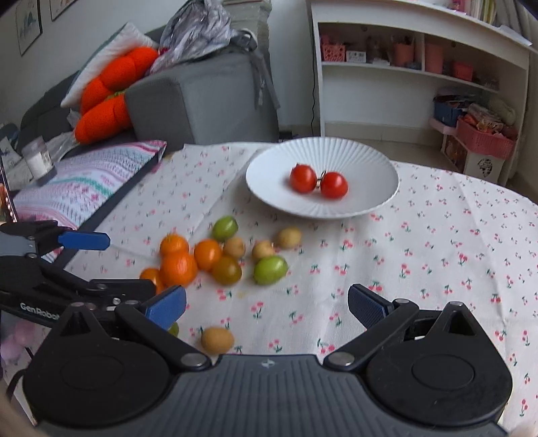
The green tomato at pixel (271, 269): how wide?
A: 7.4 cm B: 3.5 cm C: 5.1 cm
B
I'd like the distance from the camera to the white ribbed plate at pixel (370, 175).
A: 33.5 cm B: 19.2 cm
A
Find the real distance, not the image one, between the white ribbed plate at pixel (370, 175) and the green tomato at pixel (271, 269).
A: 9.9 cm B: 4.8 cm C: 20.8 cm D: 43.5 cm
C
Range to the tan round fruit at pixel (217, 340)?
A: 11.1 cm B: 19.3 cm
B
